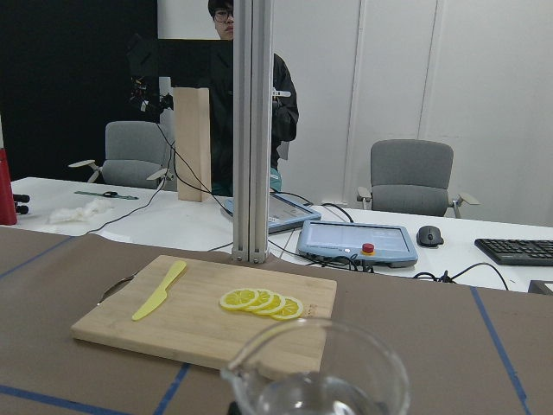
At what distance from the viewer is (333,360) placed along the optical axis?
0.432m

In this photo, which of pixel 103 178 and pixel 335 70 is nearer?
pixel 335 70

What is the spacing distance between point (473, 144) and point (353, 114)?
74.8 cm

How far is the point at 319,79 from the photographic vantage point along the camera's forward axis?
248.3 centimetres

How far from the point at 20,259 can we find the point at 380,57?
220.3cm

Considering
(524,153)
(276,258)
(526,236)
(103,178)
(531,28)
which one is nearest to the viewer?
(276,258)

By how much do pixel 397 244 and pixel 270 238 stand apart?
0.352 m

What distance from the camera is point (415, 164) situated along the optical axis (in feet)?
7.156

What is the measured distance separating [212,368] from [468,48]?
7.938ft

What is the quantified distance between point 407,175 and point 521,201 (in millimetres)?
870

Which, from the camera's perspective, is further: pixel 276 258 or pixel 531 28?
pixel 531 28

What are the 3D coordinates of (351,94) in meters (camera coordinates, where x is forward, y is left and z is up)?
(2.474, -0.456, 0.690)

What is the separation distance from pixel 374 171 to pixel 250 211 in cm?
161.4

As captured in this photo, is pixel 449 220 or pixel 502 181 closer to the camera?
pixel 449 220

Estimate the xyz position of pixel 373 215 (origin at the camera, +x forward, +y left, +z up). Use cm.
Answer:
(135.1, -32.5, -3.2)

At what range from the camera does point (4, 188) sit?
113.5 cm

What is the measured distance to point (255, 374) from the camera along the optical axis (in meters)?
0.312

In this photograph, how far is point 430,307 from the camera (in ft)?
2.098

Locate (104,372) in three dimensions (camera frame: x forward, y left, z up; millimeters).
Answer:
(479, 208, -199)

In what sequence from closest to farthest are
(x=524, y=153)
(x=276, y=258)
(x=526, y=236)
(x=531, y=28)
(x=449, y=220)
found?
(x=276, y=258) → (x=526, y=236) → (x=449, y=220) → (x=531, y=28) → (x=524, y=153)

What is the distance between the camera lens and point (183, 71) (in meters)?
1.316

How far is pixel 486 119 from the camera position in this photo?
238.8cm

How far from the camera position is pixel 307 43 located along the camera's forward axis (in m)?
2.434
